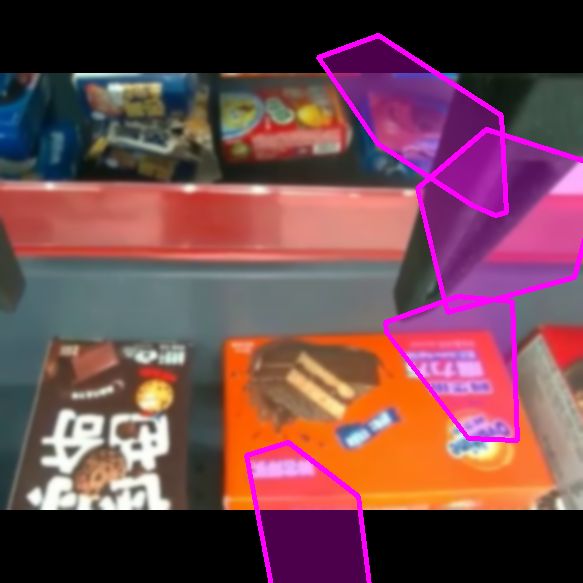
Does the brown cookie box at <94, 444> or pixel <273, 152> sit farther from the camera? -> pixel <273, 152>
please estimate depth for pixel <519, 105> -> 0.071 metres
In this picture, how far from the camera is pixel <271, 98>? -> 0.607 metres
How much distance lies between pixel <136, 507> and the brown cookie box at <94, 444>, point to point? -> 0.046 metres
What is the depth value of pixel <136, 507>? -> 0.270 metres
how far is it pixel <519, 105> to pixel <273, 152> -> 0.555 metres
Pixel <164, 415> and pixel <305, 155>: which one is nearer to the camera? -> pixel <164, 415>
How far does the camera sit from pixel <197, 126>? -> 0.541 metres
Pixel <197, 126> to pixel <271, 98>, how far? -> 0.121 metres
